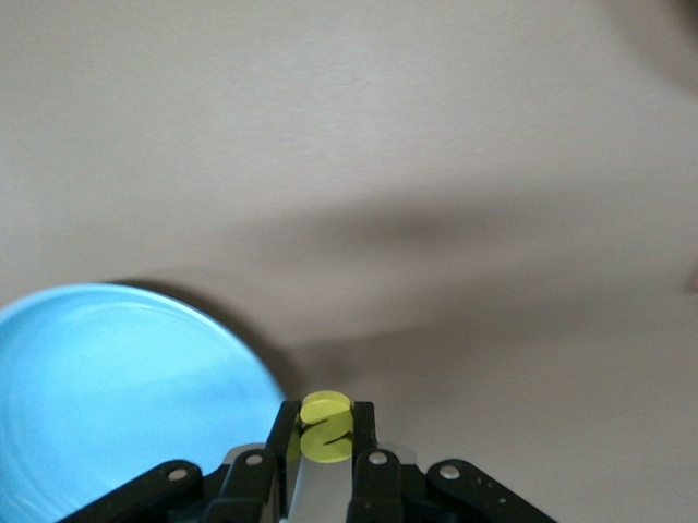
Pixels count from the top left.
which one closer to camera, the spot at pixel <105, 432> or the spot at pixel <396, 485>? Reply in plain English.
Comparing how far the spot at pixel <105, 432> and the spot at pixel <396, 485> are from the camera, the nearer is the spot at pixel <396, 485>.

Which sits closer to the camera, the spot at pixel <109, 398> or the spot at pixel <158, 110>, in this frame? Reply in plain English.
Comparing the spot at pixel <109, 398> with the spot at pixel <158, 110>, the nearer to the camera is the spot at pixel <158, 110>.

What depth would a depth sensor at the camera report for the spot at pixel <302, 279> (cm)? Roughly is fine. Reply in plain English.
From the viewpoint of this photo, the spot at pixel <302, 279> is 23 cm away.

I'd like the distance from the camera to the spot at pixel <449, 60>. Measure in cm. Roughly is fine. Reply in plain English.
The estimated depth of the spot at pixel <449, 60> from the camera is 20 cm.

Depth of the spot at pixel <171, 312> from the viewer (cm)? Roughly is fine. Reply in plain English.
Seen from the camera, the spot at pixel <171, 312> lies at a depth of 23 cm.

